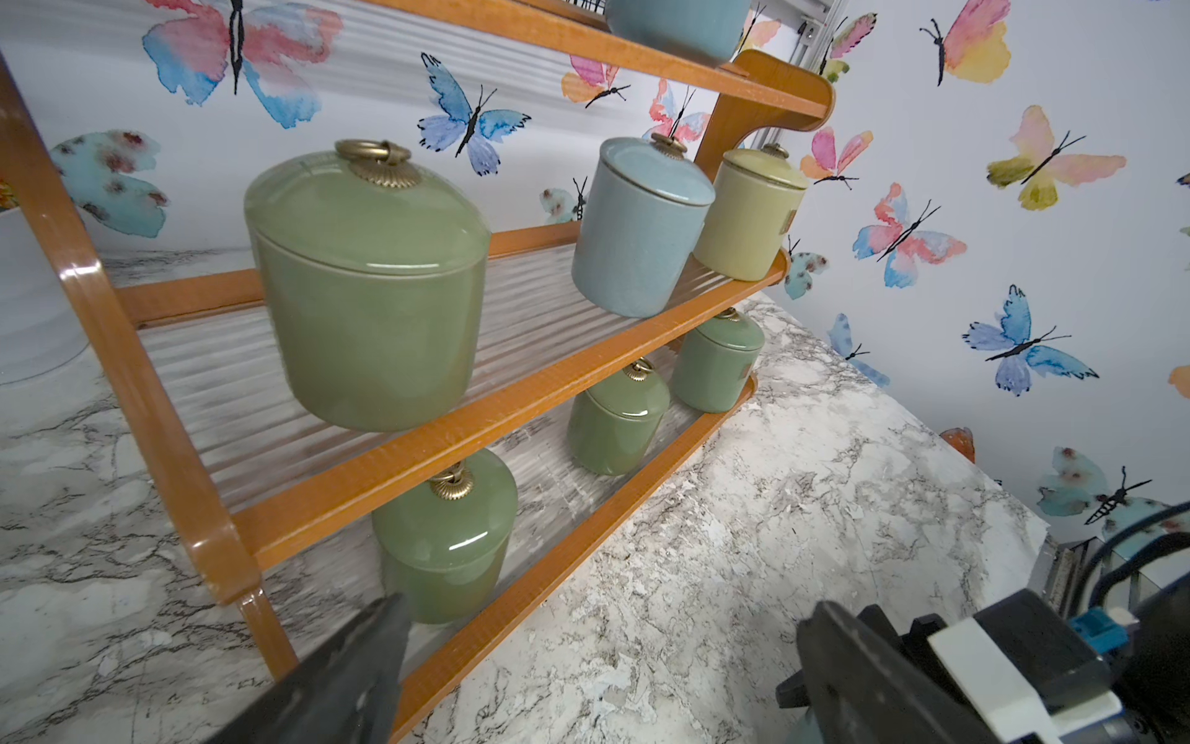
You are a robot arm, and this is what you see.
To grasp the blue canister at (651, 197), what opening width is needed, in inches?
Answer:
3 in
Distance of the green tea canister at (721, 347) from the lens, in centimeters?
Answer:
40 cm
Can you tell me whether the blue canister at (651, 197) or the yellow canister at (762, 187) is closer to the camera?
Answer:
the blue canister
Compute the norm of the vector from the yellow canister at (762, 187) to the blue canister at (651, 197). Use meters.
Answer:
0.15 m
